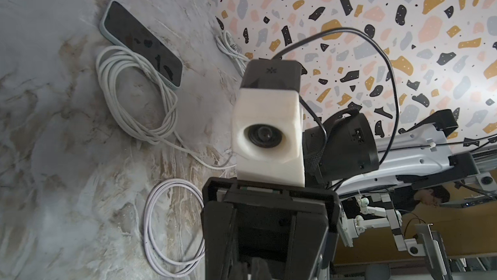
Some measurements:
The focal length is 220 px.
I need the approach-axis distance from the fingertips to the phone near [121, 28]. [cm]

32.8

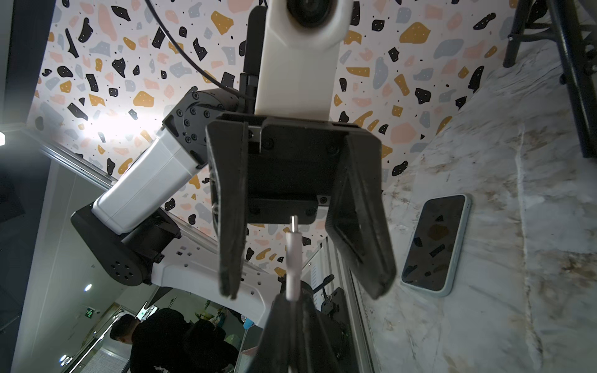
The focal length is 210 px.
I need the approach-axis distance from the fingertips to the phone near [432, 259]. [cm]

16.5

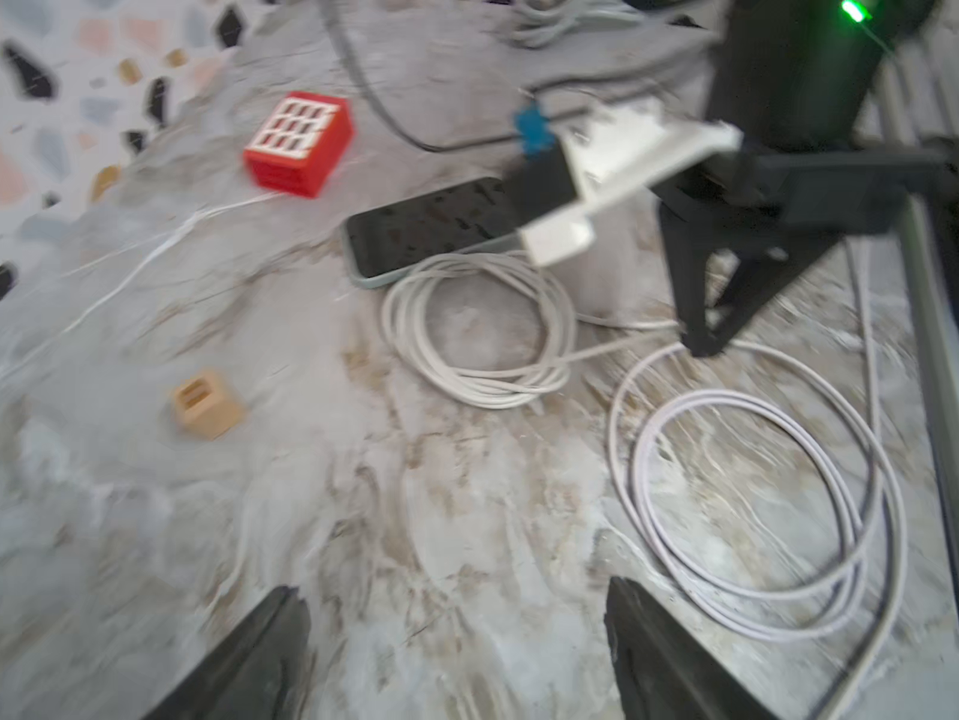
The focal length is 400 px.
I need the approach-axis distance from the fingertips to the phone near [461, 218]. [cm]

31.2

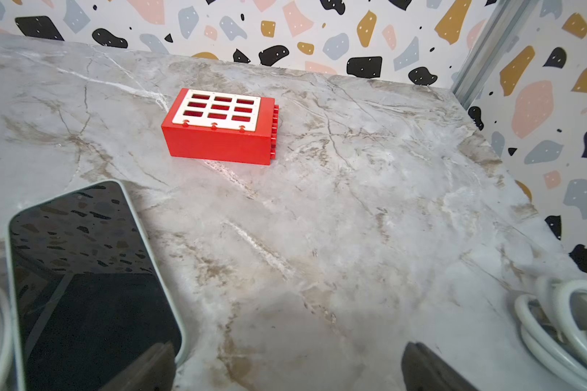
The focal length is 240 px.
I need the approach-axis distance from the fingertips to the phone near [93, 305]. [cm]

4.2

